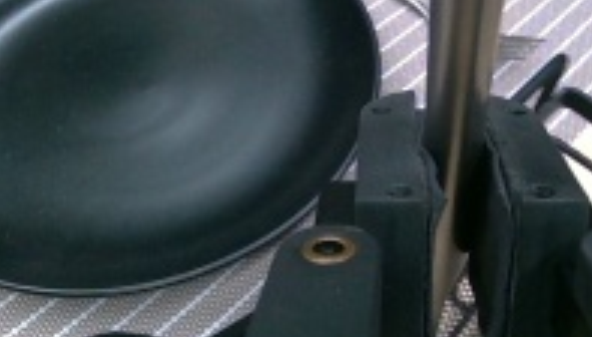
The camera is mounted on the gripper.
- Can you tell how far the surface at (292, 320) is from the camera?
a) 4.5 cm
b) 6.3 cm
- b)
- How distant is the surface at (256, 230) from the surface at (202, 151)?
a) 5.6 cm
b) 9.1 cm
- a)
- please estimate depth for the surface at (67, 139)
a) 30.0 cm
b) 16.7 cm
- a)
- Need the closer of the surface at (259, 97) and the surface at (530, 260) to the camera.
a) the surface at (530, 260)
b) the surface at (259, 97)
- a)
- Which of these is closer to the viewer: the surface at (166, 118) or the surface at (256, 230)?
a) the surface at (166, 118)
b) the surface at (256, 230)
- b)
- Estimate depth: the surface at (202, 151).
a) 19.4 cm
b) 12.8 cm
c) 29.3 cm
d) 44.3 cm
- c)
